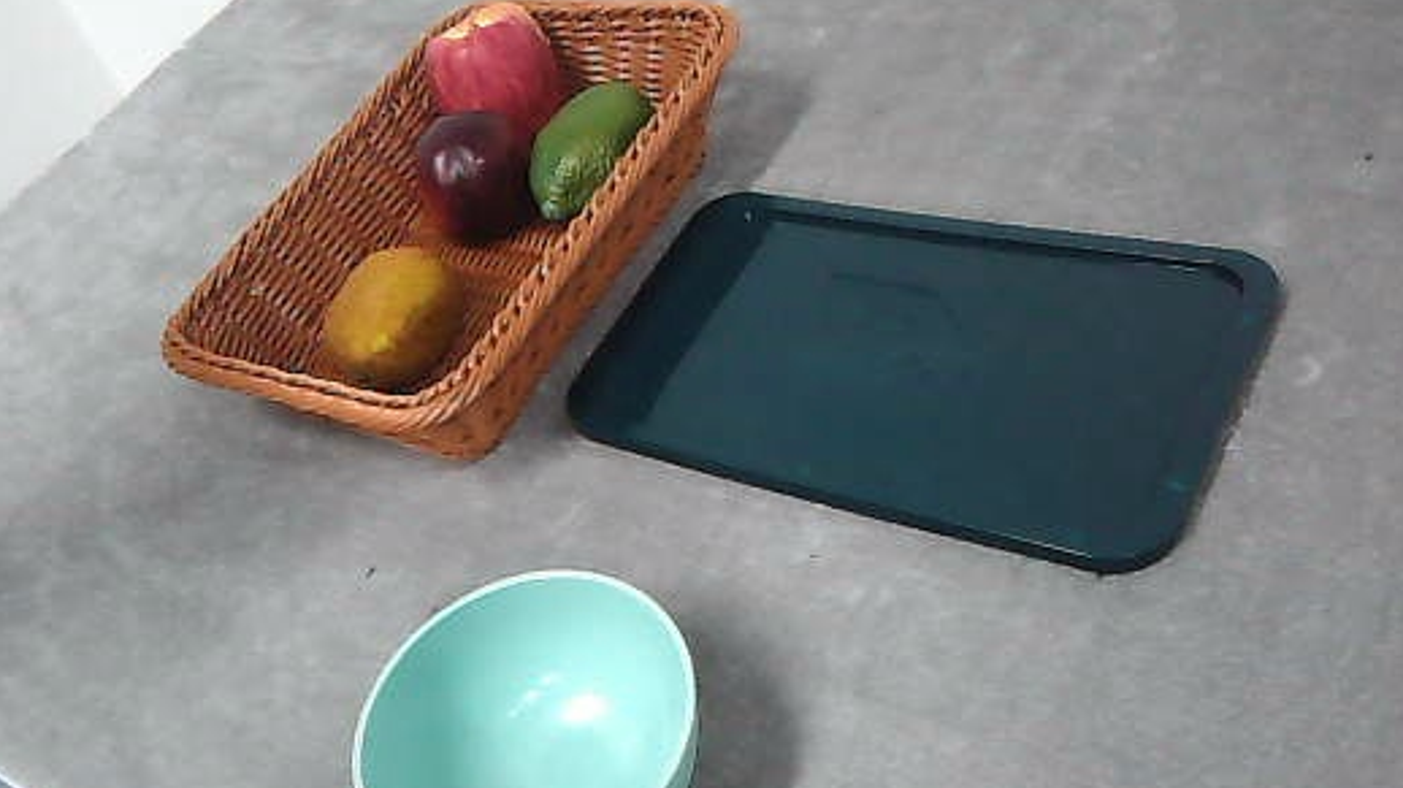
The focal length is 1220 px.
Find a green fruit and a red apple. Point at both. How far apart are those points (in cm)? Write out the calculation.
Green fruit: pixel (589, 134), depth ~ 58.5 cm
Red apple: pixel (488, 66), depth ~ 62.7 cm
Gap in the image plane ~ 7.2 cm
Depth gap = 62.7 - 58.5 = 4.2 cm
Distance = sqrt(gap in the image plane**2 + depth gap**2) = sqrt(7.2**2 + 4.2**2) = 8.3 cm
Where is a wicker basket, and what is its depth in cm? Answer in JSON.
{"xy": [242, 331], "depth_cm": 61.1}
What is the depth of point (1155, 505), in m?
0.44
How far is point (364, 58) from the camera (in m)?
0.82
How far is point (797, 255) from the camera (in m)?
0.58
